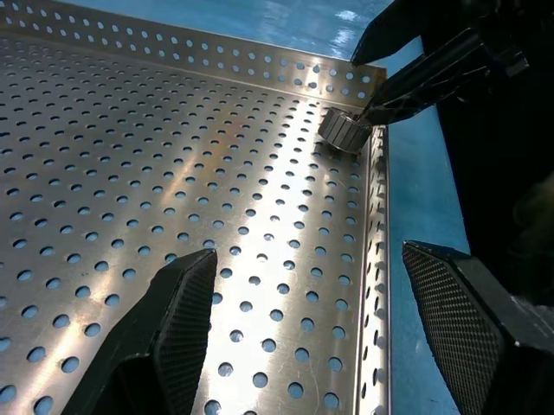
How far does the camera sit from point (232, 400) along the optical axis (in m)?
0.132

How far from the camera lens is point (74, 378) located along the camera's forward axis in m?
0.130

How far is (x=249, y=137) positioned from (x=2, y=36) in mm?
254

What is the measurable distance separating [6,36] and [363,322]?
0.381 m

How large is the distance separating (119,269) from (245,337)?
0.229 feet

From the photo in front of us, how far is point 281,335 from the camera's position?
152 mm

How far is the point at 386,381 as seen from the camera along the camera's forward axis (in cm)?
12.5

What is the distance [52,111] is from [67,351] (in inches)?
7.05

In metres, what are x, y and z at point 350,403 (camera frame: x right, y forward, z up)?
(0.028, 0.133, -0.076)

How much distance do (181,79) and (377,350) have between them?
0.262 metres

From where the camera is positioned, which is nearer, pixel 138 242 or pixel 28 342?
pixel 28 342

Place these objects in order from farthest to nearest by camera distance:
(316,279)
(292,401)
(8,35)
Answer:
(8,35) → (316,279) → (292,401)

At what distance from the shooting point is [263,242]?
7.35 inches

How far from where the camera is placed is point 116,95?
264mm

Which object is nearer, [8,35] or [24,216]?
[24,216]

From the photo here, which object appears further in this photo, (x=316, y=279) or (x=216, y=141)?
(x=216, y=141)

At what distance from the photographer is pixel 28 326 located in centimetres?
14.2

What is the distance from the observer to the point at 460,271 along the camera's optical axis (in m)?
0.075

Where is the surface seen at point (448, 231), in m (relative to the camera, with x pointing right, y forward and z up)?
(0.111, 0.220, -0.014)

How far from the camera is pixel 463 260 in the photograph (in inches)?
3.14

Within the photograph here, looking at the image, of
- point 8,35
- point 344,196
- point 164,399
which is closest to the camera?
point 164,399

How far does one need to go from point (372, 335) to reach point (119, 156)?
182 millimetres

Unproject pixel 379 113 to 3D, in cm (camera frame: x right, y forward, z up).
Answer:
(6.1, 20.4, 5.8)
